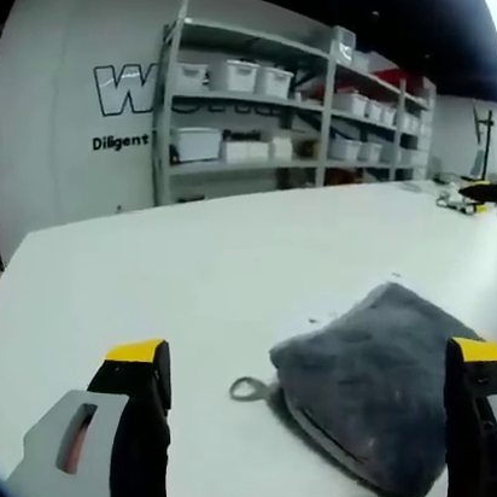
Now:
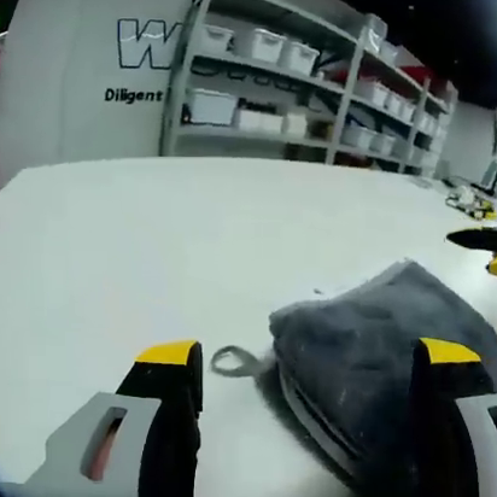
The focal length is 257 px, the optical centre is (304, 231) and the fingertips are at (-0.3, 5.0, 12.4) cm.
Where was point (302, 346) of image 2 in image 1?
[294, 371]
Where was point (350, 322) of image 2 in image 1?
[333, 348]
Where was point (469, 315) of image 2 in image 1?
[447, 322]
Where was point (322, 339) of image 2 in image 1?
[310, 366]
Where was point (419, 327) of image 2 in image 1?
[395, 341]
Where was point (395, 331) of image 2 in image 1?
[376, 347]
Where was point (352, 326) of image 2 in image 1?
[335, 351]
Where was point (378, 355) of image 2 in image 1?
[357, 371]
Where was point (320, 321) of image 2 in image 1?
[308, 351]
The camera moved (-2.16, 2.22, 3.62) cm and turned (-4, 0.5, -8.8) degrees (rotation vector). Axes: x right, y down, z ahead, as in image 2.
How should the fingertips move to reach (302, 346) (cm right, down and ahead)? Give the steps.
Same point in image 1: (294, 371)
Lens distortion: too large to triangulate
Depth ≈ 13.9 cm
Right of the camera ≈ -0.2 cm
Down from the camera ≈ 6.7 cm
Offset = (right, down, depth) − fingertips = (-0.2, 6.7, 13.9) − (-0.3, 5.0, 12.4) = (0.1, 1.7, 1.5) cm
Between the fingers? maybe
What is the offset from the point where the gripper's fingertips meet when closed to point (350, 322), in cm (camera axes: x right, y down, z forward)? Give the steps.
Same point in image 1: (333, 348)
Lens distortion: small
With the camera's turn undone = (333, 348) rotated by (4, -0.5, 8.8) degrees = (314, 330)
Shift in x = 314 − 350 = -36 px
Pixels from centre = 314 − 304 = 10 px
Depth = (focal length × move right − pixels from centre × move ahead) / shift = (257 × (-2.16) − 10 × 3.62) / (-36) = (-555.12 − 36.2) / (-36) = -591.32 / (-36) = 16.4 cm
Right of the camera ≈ 3.1 cm
Down from the camera ≈ 6.1 cm
Offset = (right, down, depth) − fingertips = (3.1, 6.1, 16.4) − (-0.3, 5.0, 12.4) = (3.4, 1.1, 4.0) cm
Between the fingers? no
